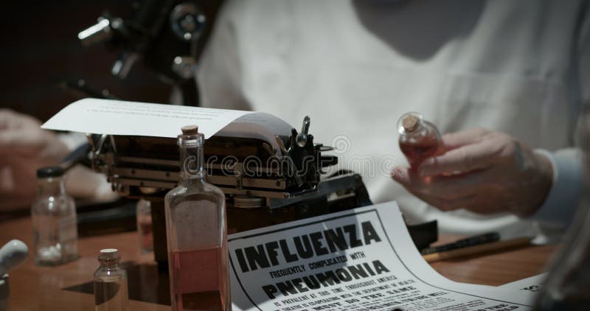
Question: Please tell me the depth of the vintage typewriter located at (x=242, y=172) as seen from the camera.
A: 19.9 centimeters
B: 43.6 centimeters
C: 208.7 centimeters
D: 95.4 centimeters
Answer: D

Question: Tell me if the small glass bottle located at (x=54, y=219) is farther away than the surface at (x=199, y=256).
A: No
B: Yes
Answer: B

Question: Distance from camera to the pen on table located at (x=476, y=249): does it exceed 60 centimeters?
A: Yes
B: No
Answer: A

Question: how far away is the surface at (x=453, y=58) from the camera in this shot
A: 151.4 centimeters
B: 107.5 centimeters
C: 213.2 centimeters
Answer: A

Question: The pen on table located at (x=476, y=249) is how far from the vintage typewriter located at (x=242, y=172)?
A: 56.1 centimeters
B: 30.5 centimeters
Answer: B

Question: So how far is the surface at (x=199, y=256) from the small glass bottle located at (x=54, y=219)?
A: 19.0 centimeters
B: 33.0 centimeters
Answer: B

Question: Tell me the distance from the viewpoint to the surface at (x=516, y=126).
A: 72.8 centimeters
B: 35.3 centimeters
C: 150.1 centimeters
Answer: C

